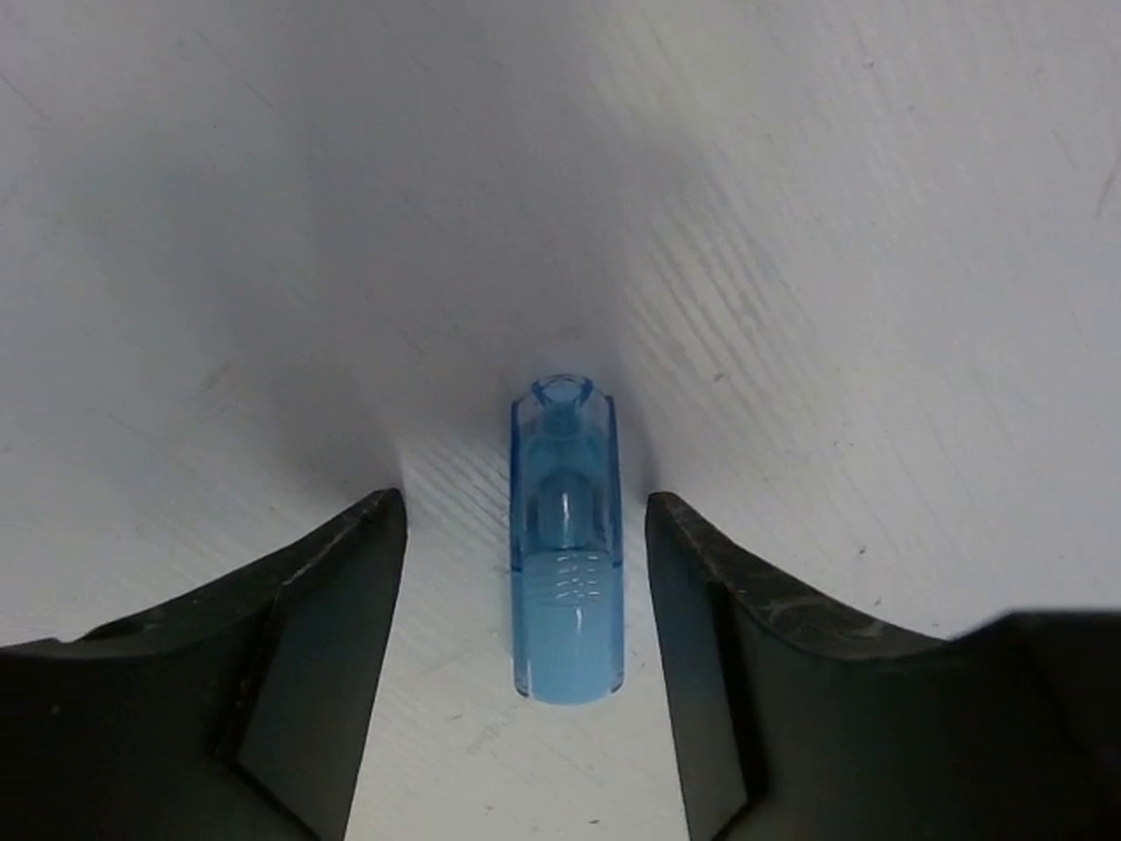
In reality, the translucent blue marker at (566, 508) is 2.3 cm wide.
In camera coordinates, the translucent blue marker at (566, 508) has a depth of 13.6 cm.
